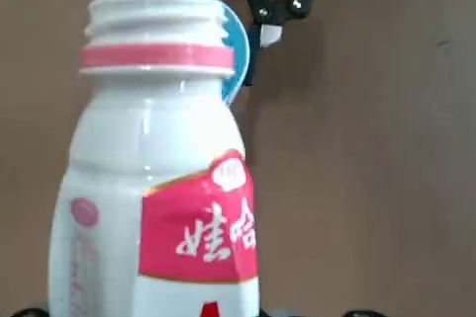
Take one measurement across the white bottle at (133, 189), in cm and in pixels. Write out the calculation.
Actual size ~ 4.6 cm
Edges: (59, 189), (251, 189)
Size in pixels = 251 - 59 = 192 px
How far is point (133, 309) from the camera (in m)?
0.084
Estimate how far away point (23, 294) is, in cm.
25.2
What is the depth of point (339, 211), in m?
0.254
